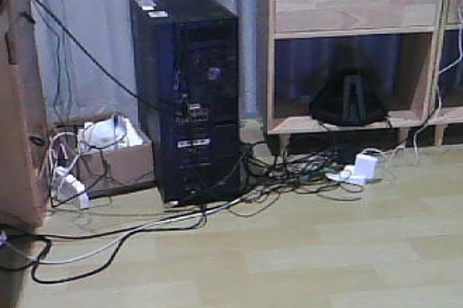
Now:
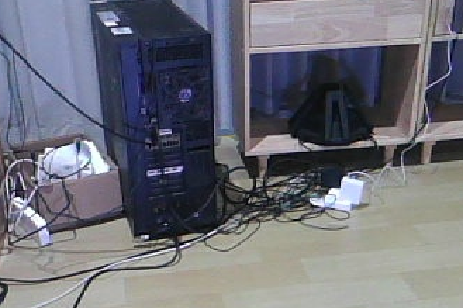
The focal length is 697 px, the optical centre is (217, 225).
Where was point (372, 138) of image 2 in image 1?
[387, 120]
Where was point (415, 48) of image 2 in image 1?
[429, 36]
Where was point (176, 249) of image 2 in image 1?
[202, 214]
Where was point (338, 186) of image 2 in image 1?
[353, 162]
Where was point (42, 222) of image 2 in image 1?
[82, 188]
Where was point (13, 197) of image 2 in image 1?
[55, 166]
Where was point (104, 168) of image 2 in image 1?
[138, 141]
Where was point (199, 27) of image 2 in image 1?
[227, 11]
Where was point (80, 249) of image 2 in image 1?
[115, 213]
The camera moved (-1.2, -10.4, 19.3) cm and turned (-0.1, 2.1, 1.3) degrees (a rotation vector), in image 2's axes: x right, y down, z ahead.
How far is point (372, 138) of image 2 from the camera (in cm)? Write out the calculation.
In image 1: (387, 120)
Lens distortion: small
Without the rotation = (387, 120) rotated by (0.1, -2.1, -1.3) degrees = (358, 116)
Shift in y = 116 − 138 = -22 px
Pixels from centre = 116 − 225 = -109 px
Depth = (focal length × move down − pixels from centre × move ahead) / shift = (697 × (-10.4) − (-109) × 19.3) / (-22) = (-7248.8 − (-2103.7)) / (-22) = -5145.1 / (-22) = 233.9 cm
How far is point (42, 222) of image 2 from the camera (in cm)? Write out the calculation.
In image 1: (82, 188)
Lens distortion: small
Without the rotation = (82, 188) rotated by (0.1, -2.1, -1.3) degrees = (54, 190)
Shift in y = 190 − 222 = -32 px
Pixels from centre = 190 − 225 = -35 px
Depth = (focal length × move down − pixels from centre × move ahead) / shift = (697 × (-10.4) − (-35) × 19.3) / (-32) = (-7248.8 − (-675.5)) / (-32) = -6573.3 / (-32) = 205.4 cm
